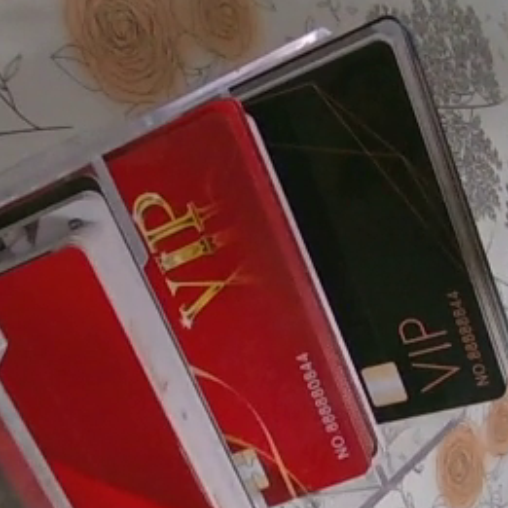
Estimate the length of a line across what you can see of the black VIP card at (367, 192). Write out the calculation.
Actual span ≈ 8.5 cm
Opposite edges: (315, 68), (457, 407)
Apparent span = √((457 - 315)² + (407 - 68)²) = 368 px
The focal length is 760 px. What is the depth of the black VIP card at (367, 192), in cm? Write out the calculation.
Distance from the camera = focal length · actual span / apparent span = 760 · 8.5 / 368 = 17.6 cm
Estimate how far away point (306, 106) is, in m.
0.157
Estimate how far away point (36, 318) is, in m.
0.138
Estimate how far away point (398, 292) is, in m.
0.172
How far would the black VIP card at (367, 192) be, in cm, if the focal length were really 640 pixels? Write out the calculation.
Distance from the camera = focal length · actual span / apparent span = 640 · 8.5 / 368 = 14.8 cm
